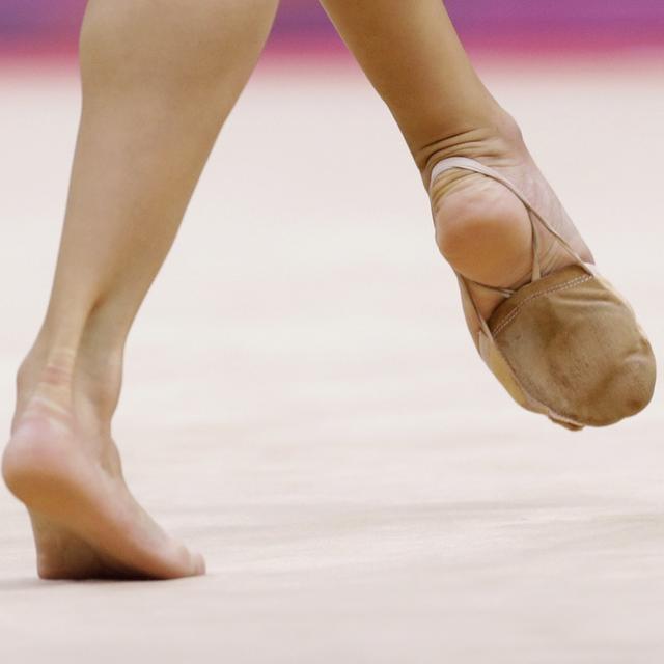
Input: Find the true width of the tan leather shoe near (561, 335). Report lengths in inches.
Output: About 3.4 inches
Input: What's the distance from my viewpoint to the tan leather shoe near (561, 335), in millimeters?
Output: About 1591 millimeters
